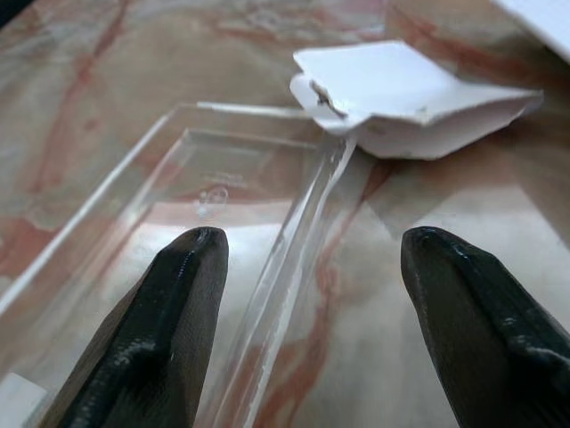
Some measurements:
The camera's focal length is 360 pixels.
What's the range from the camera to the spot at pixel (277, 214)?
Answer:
The distance from the camera to the spot at pixel (277, 214) is 0.171 m.
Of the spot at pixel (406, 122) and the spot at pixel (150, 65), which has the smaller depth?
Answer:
For the spot at pixel (406, 122) versus the spot at pixel (150, 65), closer to the camera is the spot at pixel (406, 122).
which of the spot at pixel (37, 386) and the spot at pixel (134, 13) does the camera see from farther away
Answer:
Checking the spot at pixel (37, 386) against the spot at pixel (134, 13), the farther from the camera turns out to be the spot at pixel (134, 13).
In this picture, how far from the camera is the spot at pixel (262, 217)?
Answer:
The spot at pixel (262, 217) is at a depth of 0.172 m.
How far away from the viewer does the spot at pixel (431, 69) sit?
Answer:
From the lens, the spot at pixel (431, 69) is about 0.218 m away.
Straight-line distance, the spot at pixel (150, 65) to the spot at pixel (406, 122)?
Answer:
The distance separating the spot at pixel (150, 65) and the spot at pixel (406, 122) is roughly 0.233 m.
